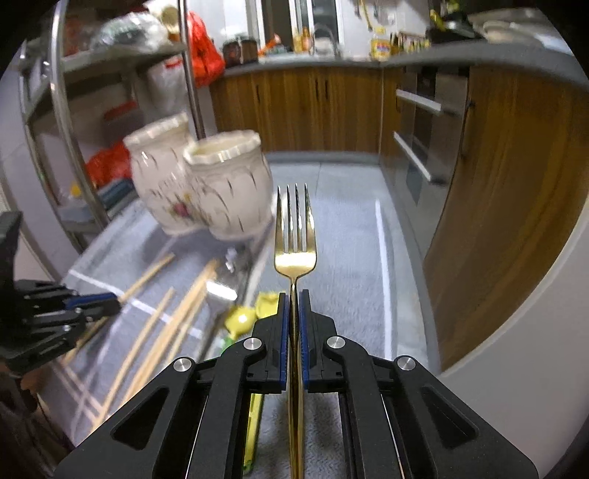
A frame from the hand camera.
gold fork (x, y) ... column 296, row 263
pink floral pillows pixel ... Not in this picture.
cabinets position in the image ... column 313, row 107
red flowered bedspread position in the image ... Not found.
